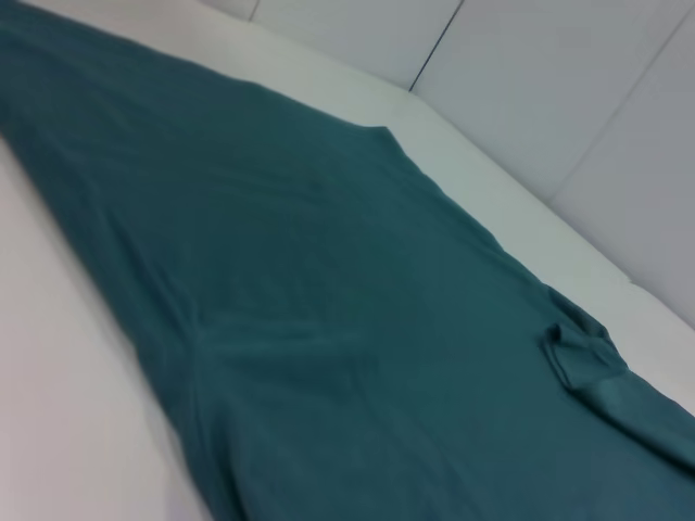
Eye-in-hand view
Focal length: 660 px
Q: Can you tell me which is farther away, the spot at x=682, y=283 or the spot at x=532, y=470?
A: spot at x=682, y=283
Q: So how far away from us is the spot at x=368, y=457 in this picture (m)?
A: 0.322
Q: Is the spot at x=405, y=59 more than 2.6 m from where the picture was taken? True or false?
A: False
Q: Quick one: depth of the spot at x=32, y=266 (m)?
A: 0.316
